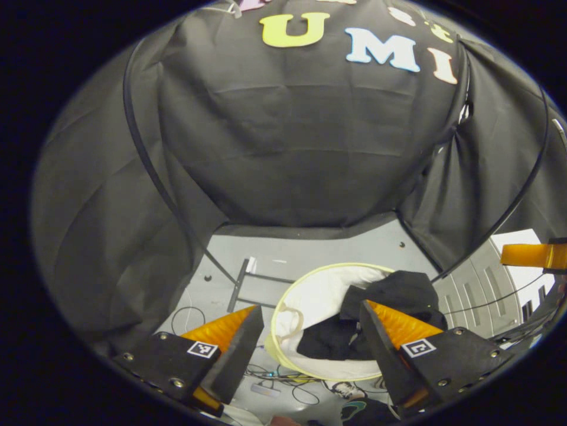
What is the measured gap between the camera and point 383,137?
678 mm

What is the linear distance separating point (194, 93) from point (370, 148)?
839 mm

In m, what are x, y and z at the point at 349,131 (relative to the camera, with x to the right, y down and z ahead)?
(0.264, -0.391, 0.681)

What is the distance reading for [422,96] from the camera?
510mm

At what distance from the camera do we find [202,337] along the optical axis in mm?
79

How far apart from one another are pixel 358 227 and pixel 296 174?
0.534 meters

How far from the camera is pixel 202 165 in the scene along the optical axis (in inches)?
33.31

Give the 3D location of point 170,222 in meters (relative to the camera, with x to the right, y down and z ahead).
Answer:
(-0.558, 0.047, 0.805)

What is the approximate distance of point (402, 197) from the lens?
0.993 meters

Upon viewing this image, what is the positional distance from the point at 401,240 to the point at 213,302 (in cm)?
114.4

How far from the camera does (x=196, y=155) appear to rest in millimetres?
808

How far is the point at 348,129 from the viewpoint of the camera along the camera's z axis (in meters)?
0.677

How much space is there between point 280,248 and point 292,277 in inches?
8.05

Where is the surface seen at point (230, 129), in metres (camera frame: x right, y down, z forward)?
(-0.240, -0.403, 0.723)

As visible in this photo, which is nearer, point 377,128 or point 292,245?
point 377,128

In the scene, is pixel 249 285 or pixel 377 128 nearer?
pixel 377 128

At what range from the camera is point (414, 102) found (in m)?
0.536

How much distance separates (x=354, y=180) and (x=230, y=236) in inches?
30.91

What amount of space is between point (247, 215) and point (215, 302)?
1.856 ft

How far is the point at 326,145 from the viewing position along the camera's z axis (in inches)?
29.18
